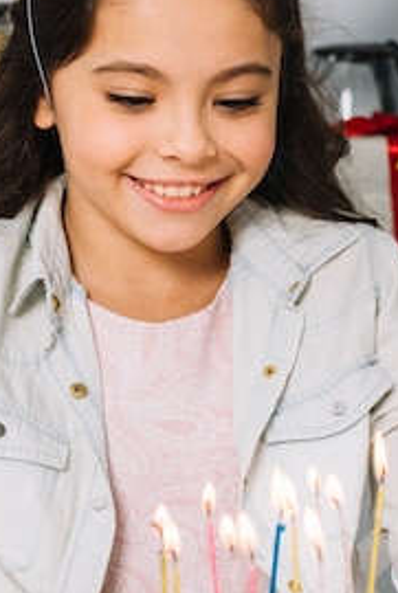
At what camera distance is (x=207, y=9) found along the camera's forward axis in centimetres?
125

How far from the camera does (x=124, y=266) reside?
1.41m

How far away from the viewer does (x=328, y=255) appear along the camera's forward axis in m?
1.42

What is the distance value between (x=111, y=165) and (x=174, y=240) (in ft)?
0.24

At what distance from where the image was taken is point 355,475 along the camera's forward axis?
1332mm

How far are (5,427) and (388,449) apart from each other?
0.29 meters

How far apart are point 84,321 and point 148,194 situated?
131mm

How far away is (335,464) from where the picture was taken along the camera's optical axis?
134 centimetres

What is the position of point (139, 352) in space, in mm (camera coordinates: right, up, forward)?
(-46, -44, 1398)

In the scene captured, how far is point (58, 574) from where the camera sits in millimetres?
1289

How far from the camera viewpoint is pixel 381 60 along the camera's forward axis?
268 cm

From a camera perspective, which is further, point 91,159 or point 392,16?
point 392,16

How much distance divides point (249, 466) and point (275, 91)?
282mm

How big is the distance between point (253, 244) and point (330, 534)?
0.25 metres

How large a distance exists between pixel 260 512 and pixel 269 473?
3 cm

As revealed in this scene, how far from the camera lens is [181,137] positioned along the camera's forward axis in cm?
123

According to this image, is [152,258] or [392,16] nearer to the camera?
[152,258]

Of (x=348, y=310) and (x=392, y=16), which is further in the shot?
(x=392, y=16)

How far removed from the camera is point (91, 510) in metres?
1.31

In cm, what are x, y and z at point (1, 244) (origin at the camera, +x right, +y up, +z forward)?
(-15, 4, 135)

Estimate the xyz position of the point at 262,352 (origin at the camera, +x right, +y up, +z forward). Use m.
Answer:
(0.05, -0.04, 1.38)
